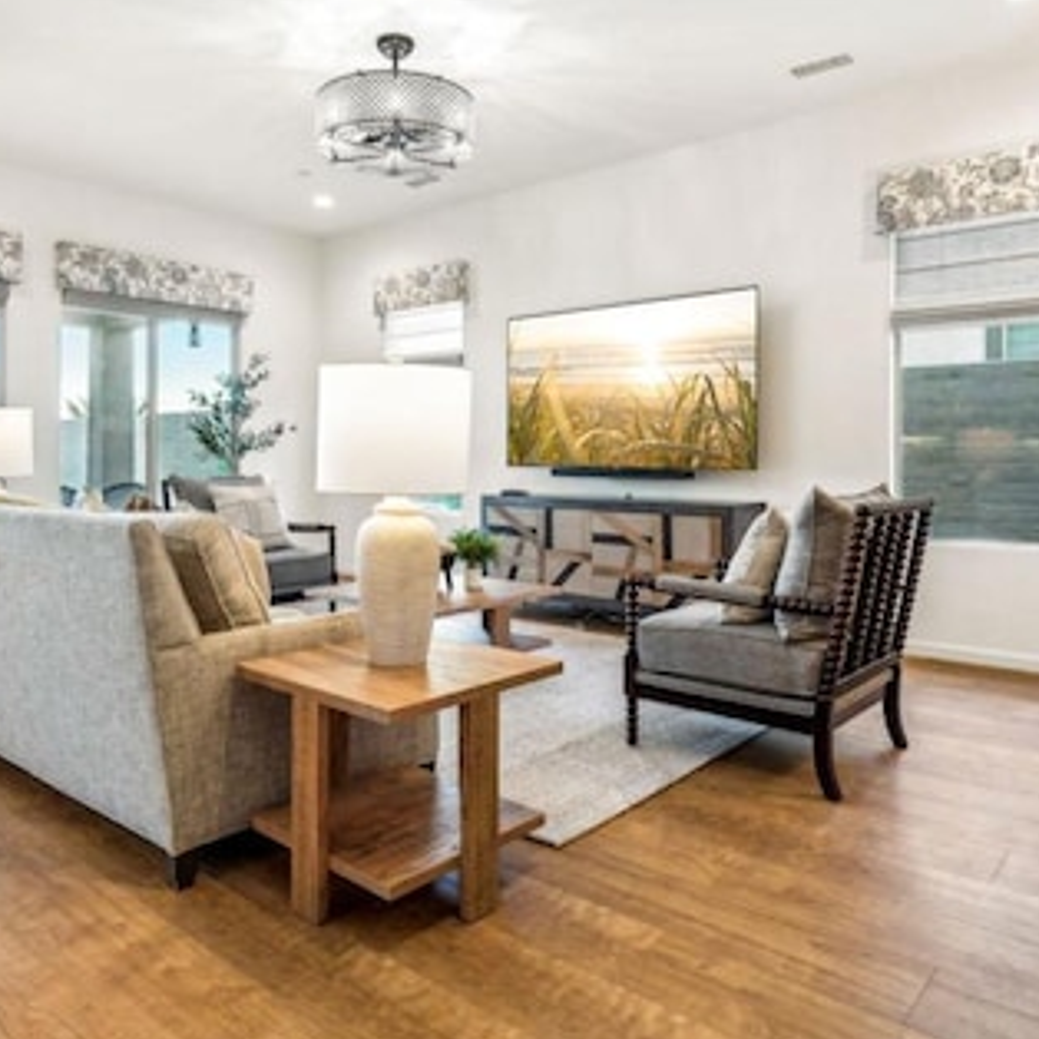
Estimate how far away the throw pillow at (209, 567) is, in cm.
234.0
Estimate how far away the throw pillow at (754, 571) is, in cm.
305.9
